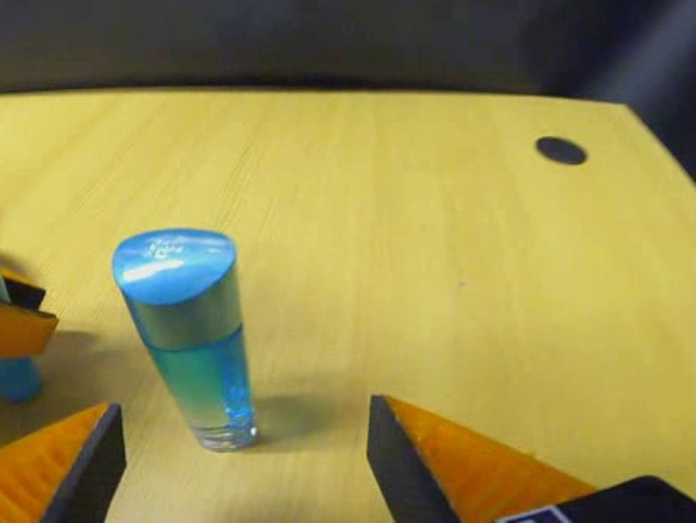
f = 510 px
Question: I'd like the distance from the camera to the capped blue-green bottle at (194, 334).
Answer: 15.0 centimeters

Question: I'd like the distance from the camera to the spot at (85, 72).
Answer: 58.6 centimeters

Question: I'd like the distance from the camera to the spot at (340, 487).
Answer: 22.4 centimeters

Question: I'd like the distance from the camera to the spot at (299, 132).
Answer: 50.6 centimeters

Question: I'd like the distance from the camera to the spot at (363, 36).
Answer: 55.2 centimeters

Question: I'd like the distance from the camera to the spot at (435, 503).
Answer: 10.3 centimeters

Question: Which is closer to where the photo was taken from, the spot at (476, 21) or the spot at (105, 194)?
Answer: The spot at (105, 194)

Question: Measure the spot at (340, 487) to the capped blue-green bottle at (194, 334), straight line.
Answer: 13.3 centimeters

